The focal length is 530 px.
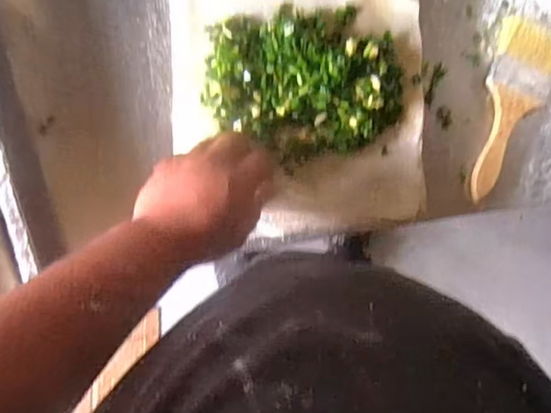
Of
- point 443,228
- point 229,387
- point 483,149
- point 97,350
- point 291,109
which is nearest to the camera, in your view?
point 229,387

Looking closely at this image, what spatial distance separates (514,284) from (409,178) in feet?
3.60

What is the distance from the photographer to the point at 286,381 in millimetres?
266

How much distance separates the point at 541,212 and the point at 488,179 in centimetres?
100.2

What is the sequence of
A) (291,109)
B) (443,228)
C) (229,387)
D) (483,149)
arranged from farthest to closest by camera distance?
1. (443,228)
2. (483,149)
3. (291,109)
4. (229,387)

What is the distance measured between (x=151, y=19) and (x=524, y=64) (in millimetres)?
390

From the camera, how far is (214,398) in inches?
10.56

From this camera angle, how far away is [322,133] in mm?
505

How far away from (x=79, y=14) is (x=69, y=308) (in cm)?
31.3

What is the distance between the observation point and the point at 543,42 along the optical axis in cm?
53.3

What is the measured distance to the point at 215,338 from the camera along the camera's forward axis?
299mm

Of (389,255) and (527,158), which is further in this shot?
(389,255)

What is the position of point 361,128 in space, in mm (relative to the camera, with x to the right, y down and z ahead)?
(85, -76, 500)

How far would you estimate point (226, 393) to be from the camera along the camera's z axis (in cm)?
26.8

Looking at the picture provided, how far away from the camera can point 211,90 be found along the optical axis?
1.591 feet

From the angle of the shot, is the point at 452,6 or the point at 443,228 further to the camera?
the point at 443,228

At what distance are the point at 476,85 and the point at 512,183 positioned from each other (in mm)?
114

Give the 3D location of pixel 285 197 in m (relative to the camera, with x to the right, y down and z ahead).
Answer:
(0.011, -0.010, 0.518)

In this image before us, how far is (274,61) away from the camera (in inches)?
18.76

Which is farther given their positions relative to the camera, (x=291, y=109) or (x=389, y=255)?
(x=389, y=255)

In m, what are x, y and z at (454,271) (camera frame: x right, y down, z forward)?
(0.496, 0.177, 1.432)

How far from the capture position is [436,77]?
0.55 meters

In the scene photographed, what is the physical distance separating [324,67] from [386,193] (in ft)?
0.46
